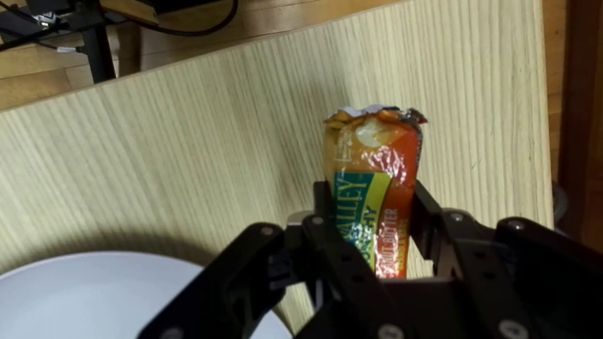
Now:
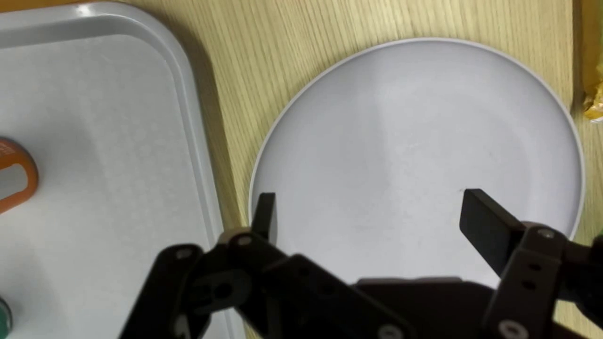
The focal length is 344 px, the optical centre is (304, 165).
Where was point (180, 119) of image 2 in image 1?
out of view
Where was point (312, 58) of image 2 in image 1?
out of view
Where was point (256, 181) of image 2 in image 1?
out of view
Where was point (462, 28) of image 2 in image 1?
[158, 226]
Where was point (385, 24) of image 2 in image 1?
[64, 224]
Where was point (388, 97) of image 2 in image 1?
[81, 298]
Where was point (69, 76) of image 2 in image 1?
out of view
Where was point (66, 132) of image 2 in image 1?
out of view
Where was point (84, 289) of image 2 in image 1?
out of view
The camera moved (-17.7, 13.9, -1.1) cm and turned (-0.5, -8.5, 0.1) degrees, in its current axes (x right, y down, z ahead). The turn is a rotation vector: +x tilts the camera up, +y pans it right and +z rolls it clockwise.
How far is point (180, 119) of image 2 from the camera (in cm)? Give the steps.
Same point in image 1: out of view, so can't triangulate
Depth by eye ≈ 26.7 cm
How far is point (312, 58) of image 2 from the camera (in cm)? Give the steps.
Same point in image 1: out of view, so can't triangulate
Depth by eye ≈ 25.8 cm
